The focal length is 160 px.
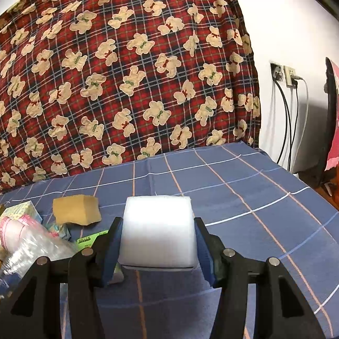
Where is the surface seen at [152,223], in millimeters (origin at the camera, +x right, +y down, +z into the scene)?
(-12, 38, 108)

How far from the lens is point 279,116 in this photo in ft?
1.647

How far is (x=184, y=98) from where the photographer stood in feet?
1.352

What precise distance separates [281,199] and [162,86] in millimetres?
381

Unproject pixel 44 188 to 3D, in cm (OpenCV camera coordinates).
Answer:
(-36.0, 5.2, 35.7)

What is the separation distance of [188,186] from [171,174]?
64 mm

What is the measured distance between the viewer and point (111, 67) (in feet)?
1.106

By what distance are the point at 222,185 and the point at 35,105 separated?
1.692 feet

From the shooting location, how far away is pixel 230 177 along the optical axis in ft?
1.037

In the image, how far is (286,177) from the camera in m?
0.274

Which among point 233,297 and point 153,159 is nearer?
point 233,297

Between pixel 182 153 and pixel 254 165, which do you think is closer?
pixel 254 165

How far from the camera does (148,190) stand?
307mm

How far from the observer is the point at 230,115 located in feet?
1.528

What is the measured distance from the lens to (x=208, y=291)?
4.85 inches

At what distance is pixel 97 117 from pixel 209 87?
1.082ft

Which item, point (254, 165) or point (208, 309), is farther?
point (254, 165)

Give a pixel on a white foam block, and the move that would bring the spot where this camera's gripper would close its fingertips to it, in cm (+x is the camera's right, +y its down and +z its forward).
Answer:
(158, 232), offset (0.1, -0.2, -2.4)

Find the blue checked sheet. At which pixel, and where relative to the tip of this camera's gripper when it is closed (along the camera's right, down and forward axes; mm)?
(246,208), offset (131, 15, 100)
